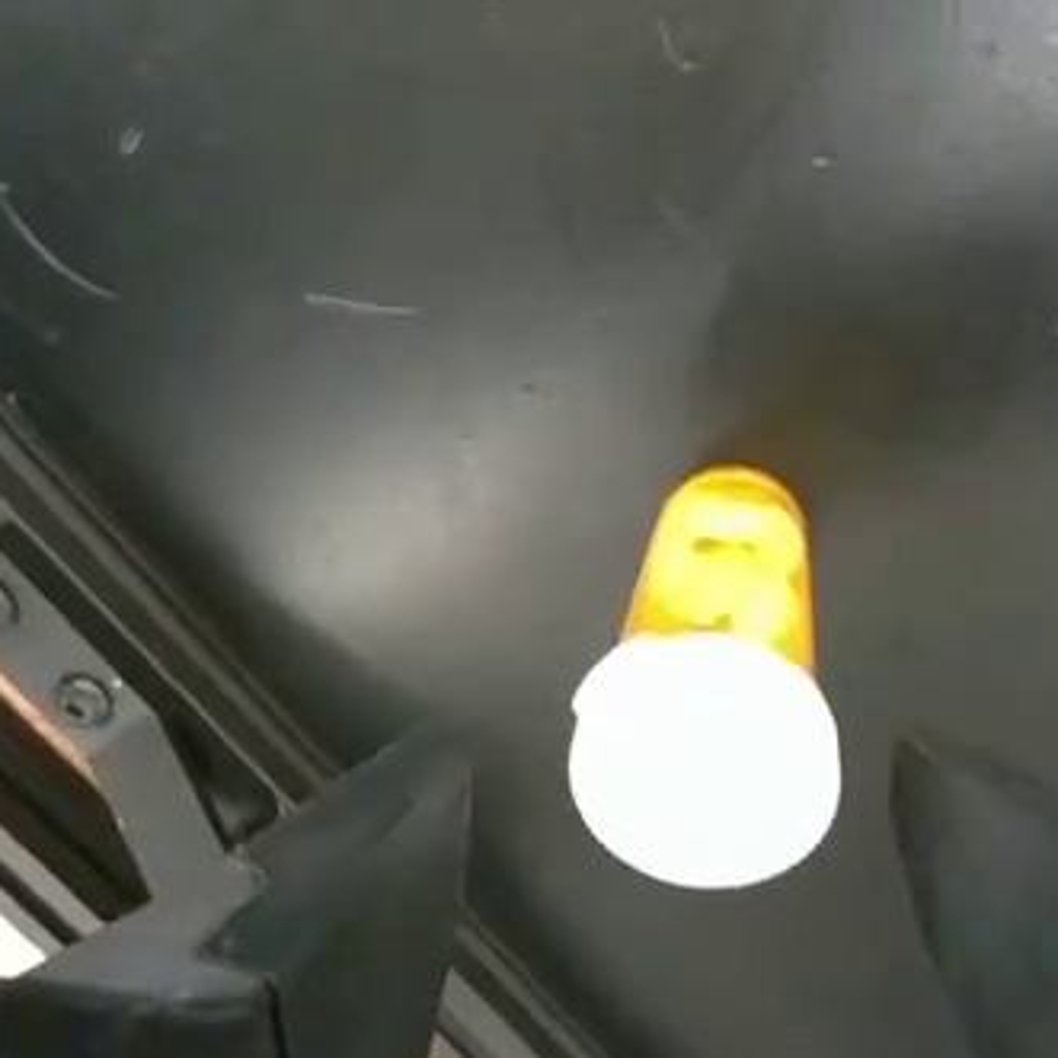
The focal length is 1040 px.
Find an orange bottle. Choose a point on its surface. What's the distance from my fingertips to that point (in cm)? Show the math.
Where the fingertips would meet: at (686, 766), depth ≈ 11.0 cm
Orange bottle: at (717, 676), depth ≈ 10.7 cm
Forward = object depth − fingertip depth = 10.7 − 11.0 = -0.3 cm
Right of the fingertips ≈ 0.3 cm
Down from the fingertips ≈ -1.0 cm
Total distance = √(forward² + right² + down²) = √((-0.3)² + 0.3² + (-1.0)²) = 1.1 cm
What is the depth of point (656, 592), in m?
0.124
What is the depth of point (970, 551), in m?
0.157
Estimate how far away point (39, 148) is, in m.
0.152
